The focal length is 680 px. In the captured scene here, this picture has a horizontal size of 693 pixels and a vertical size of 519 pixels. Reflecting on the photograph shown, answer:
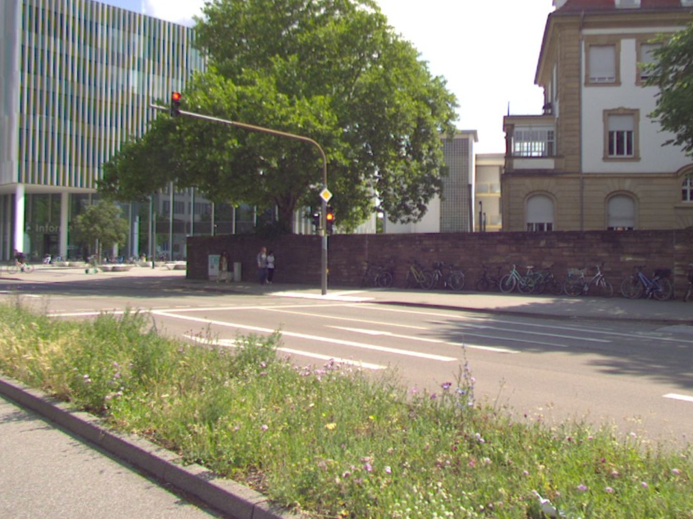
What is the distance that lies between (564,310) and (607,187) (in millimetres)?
21979

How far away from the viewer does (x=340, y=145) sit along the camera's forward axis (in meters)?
28.9

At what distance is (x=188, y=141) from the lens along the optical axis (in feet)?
95.5

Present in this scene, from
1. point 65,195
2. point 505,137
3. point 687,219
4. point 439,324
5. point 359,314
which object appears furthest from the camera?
point 65,195

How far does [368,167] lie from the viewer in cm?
3882

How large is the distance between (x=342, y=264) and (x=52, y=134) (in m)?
53.4

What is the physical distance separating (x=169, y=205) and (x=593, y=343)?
2844 inches

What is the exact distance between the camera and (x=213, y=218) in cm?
7893

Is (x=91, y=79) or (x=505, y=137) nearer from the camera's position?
(x=505, y=137)

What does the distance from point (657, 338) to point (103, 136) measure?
239ft

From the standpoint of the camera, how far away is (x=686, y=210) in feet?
122

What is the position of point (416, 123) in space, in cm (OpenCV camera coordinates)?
(333, -626, 3187)

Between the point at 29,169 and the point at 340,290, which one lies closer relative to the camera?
the point at 340,290

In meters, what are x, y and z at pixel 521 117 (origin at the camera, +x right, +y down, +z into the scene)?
(11.55, -9.05, 43.77)

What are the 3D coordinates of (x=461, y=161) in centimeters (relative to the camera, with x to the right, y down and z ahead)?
(1111, -928, 6495)

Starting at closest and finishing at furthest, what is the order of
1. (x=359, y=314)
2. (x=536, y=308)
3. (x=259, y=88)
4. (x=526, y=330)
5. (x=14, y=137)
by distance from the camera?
(x=526, y=330) < (x=359, y=314) < (x=536, y=308) < (x=259, y=88) < (x=14, y=137)

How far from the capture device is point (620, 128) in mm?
38221

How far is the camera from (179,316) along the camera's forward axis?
16.4 meters

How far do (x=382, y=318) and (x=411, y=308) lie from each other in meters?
4.56

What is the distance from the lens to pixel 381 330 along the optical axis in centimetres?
1380

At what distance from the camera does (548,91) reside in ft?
156

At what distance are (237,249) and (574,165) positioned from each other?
19.6 m
